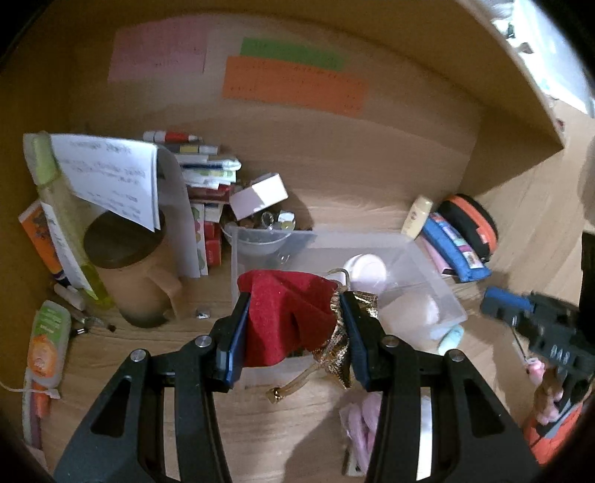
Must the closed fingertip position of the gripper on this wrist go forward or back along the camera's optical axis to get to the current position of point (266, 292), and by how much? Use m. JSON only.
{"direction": "back", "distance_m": 0.027}

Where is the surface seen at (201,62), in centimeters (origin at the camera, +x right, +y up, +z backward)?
(-12.0, 22.4, -20.1)

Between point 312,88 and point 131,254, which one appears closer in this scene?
point 131,254

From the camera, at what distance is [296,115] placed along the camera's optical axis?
280 millimetres

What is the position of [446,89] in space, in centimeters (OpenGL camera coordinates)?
(26.8, 27.3, -27.6)

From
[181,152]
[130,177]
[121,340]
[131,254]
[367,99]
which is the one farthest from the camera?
[367,99]

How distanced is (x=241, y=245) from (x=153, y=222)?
131 millimetres

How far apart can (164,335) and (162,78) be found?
31.1cm

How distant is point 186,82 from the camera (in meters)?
0.212

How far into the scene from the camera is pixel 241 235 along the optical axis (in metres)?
0.256

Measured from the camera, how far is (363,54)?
0.231 meters

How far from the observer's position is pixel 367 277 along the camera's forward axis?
0.263m

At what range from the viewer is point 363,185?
1.237ft

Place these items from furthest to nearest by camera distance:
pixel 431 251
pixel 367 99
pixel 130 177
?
pixel 431 251
pixel 367 99
pixel 130 177

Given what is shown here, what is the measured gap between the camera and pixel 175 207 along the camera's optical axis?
0.204 meters

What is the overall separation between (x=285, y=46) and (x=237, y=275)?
0.281 metres

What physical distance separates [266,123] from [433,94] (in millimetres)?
293

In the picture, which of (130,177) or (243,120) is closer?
(130,177)

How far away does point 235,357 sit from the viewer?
7.1 cm

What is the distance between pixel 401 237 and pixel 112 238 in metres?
0.349

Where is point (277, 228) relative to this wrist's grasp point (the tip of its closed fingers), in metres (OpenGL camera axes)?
(-0.026, 0.052, -0.169)

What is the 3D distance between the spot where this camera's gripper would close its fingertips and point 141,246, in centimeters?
13.1

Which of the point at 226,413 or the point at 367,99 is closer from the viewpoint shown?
the point at 226,413

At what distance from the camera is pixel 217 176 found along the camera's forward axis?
0.702 feet

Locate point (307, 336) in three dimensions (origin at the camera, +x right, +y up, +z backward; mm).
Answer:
(5, -42, -95)

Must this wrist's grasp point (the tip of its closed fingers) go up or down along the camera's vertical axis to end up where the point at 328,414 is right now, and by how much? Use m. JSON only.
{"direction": "down", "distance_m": 0.131}

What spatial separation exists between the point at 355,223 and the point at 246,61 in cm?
33.6
